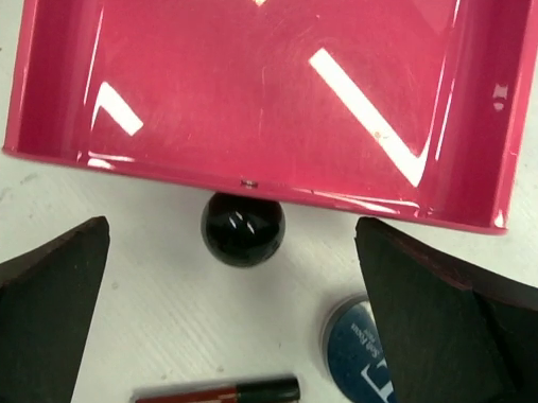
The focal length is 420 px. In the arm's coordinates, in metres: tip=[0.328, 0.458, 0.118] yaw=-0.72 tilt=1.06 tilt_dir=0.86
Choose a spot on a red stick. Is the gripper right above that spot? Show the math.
Red stick: at (217, 401)
Going straight down, the gripper lands at: (231, 236)
Error right in the picture ≈ -0.012 m
Error up in the picture ≈ -0.094 m
Picture right, in the arm's axes = (cos(yaw), sin(yaw)) = (cos(-0.72), sin(-0.72)) = (0.752, -0.659)
Picture up, in the arm's axes = (-sin(yaw), cos(yaw)) = (0.659, 0.752)
Move = error right × picture right + error up × picture up = -0.012 × (0.752, -0.659) + (-0.094) × (0.659, 0.752) = (-0.071, -0.063) m
New position = tip + move = (0.328, 0.458) + (-0.071, -0.063) = (0.257, 0.395) m
Distance to move = √((-0.071)² + (-0.063)²) = 0.095 m
Lined up (within 0.02 m)? 0.095 ≥ 0.02, so no
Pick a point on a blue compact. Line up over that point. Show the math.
Blue compact: at (365, 366)
Going straight down, the gripper lands at: (231, 236)
Error right in the picture ≈ 0.074 m
Error up in the picture ≈ -0.071 m
Picture right, in the arm's axes = (cos(yaw), sin(yaw)) = (cos(-0.72), sin(-0.72)) = (0.752, -0.659)
Picture up, in the arm's axes = (-sin(yaw), cos(yaw)) = (0.659, 0.752)
Move = error right × picture right + error up × picture up = 0.074 × (0.752, -0.659) + (-0.071) × (0.659, 0.752) = (0.009, -0.102) m
New position = tip + move = (0.328, 0.458) + (0.009, -0.102) = (0.337, 0.356) m
Distance to move = √(0.009² + (-0.102)²) = 0.102 m
Lined up to begin with (within 0.02 m)? 0.102 ≥ 0.02, so no
